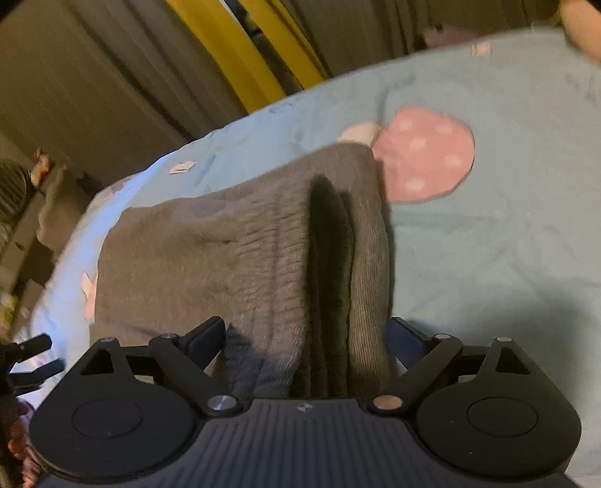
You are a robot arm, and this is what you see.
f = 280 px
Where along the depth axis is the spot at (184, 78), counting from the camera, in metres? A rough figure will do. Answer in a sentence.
Looking through the camera, the spot at (184, 78) is about 1.00 m away.
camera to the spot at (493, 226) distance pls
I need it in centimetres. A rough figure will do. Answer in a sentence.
The distance from the camera to the spot at (493, 226) is 18 cm.
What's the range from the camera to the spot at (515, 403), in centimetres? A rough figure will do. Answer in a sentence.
The z-distance from the camera to the spot at (515, 403) is 4 cm.
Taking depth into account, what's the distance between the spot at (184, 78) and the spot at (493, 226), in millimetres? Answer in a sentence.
The actual distance between the spot at (184, 78) and the spot at (493, 226) is close to 1262 mm.
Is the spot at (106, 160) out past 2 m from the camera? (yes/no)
No
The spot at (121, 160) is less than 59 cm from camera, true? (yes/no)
No
